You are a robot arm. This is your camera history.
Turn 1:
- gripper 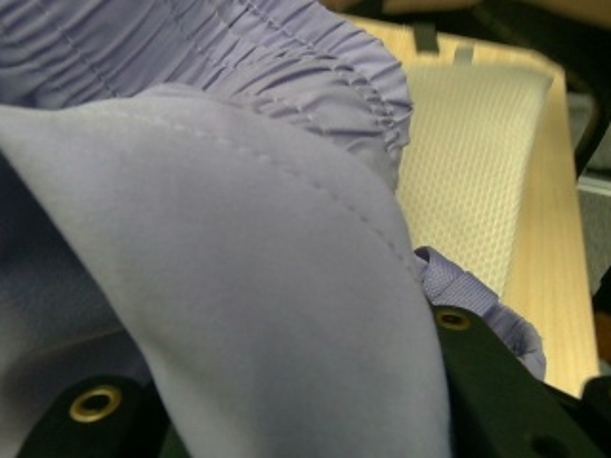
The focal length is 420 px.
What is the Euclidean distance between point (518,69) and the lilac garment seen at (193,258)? 29.7 cm
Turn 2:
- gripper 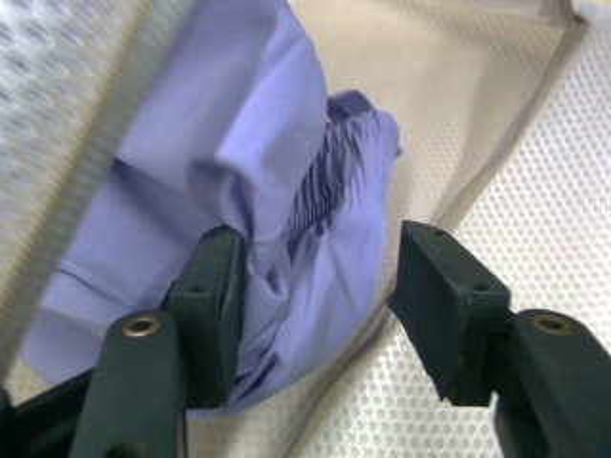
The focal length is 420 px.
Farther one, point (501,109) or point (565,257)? point (501,109)
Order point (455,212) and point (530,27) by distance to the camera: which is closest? point (455,212)
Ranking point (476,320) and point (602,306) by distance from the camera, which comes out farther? point (602,306)
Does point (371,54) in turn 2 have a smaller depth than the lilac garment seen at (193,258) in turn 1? nope
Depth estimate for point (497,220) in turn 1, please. 23.7 cm
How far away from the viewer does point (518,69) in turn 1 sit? 28.4 cm
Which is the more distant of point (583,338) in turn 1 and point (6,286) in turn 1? point (583,338) in turn 1
